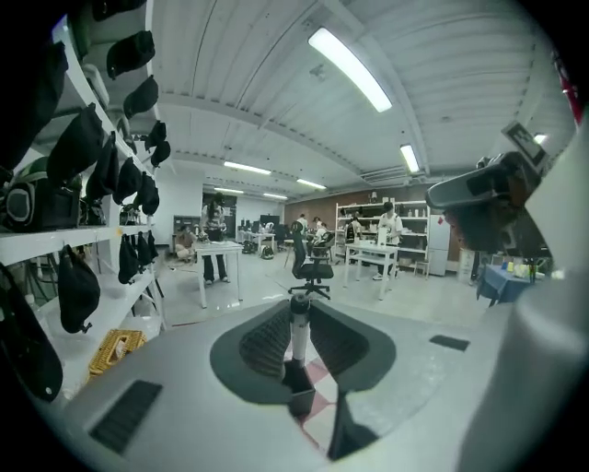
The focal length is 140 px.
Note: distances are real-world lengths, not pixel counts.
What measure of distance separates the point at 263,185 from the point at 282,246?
8.571 ft

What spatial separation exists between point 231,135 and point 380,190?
14.575 ft

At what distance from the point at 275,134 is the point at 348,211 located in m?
3.608

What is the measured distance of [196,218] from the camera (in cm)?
389.4

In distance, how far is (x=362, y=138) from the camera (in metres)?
2.302

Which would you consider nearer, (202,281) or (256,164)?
(202,281)

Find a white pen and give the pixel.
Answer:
[296, 335]

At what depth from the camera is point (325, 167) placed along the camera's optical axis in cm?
382.2

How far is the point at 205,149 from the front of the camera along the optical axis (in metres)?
2.750

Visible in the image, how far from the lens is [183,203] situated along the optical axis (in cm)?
363.8

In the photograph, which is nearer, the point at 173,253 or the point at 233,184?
the point at 173,253

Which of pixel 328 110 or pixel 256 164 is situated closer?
pixel 328 110

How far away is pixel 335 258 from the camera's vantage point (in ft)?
14.790

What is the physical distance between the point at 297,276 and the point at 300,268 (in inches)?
4.54

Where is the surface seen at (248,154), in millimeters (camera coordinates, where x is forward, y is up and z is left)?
(3179, 2035, 1201)

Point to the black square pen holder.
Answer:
[301,390]

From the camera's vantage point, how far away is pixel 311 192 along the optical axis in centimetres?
532.8

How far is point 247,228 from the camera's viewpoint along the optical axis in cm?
518.2

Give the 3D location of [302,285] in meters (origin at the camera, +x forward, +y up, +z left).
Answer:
(2.413, -0.932, -0.117)
